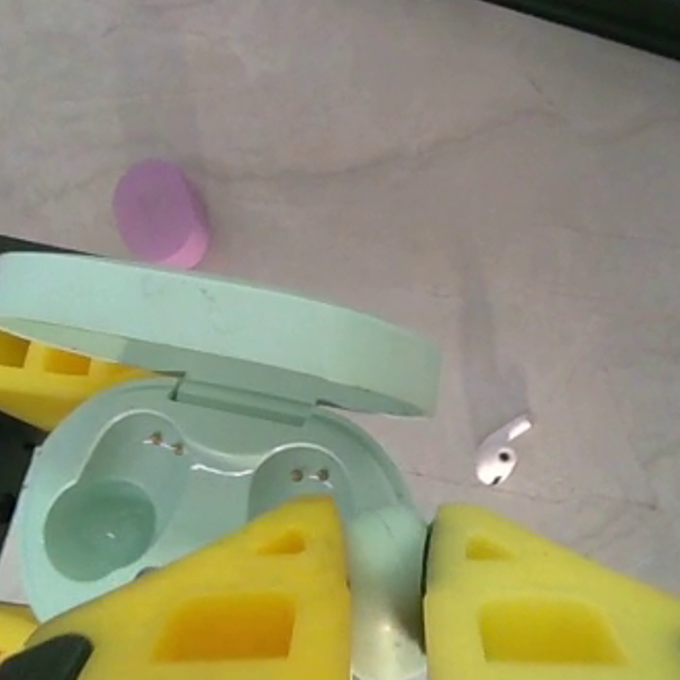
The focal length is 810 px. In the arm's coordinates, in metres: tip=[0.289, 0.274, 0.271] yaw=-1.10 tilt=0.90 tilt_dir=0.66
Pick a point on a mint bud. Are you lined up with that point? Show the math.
Mint bud: pixel (384, 600)
Going straight down, the gripper lands at: (386, 549)
Error right in the picture ≈ 0.002 m
Error up in the picture ≈ -0.005 m
Picture right, in the arm's axes = (cos(yaw), sin(yaw)) = (cos(-1.10), sin(-1.10)) = (0.454, -0.891)
Picture up, in the arm's axes = (-sin(yaw), cos(yaw)) = (0.891, 0.454)
Move = error right × picture right + error up × picture up = 0.002 × (0.454, -0.891) + (-0.005) × (0.891, 0.454) = (-0.004, -0.004) m
New position = tip + move = (0.289, 0.274) + (-0.004, -0.004) = (0.285, 0.270) m
Length of the move = √((-0.004)² + (-0.004)²) = 0.006 m
Lined up (within 0.02 m)? 0.006 < 0.02, so yes
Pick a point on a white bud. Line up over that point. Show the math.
White bud: pixel (501, 454)
Going straight down, the gripper lands at: (386, 549)
Error right in the picture ≈ -0.008 m (measured parallel to the ground, though from here the point appears right of the landing spot)
Error up in the picture ≈ 0.050 m
Picture right, in the arm's axes = (cos(yaw), sin(yaw)) = (cos(-1.10), sin(-1.10)) = (0.454, -0.891)
Picture up, in the arm's axes = (-sin(yaw), cos(yaw)) = (0.891, 0.454)
Move = error right × picture right + error up × picture up = -0.008 × (0.454, -0.891) + 0.050 × (0.891, 0.454) = (0.041, 0.030) m
New position = tip + move = (0.289, 0.274) + (0.041, 0.030) = (0.330, 0.304) m
Length of the move = √(0.041² + 0.030²) = 0.051 m
Lined up already (within 0.02 m)? 0.051 ≥ 0.02, so no
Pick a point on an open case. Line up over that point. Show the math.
Open case: pixel (139, 491)
Going straight down, the gripper lands at: (386, 549)
Error right in the picture ≈ -0.033 m
Error up in the picture ≈ 0.008 m
Picture right, in the arm's axes = (cos(yaw), sin(yaw)) = (cos(-1.10), sin(-1.10)) = (0.454, -0.891)
Picture up, in the arm's axes = (-sin(yaw), cos(yaw)) = (0.891, 0.454)
Move = error right × picture right + error up × picture up = -0.033 × (0.454, -0.891) + 0.008 × (0.891, 0.454) = (-0.008, 0.033) m
New position = tip + move = (0.289, 0.274) + (-0.008, 0.033) = (0.281, 0.307) m
Length of the move = √((-0.008)² + 0.033²) = 0.034 m
Lined up already (within 0.02 m)? 0.034 ≥ 0.02, so no
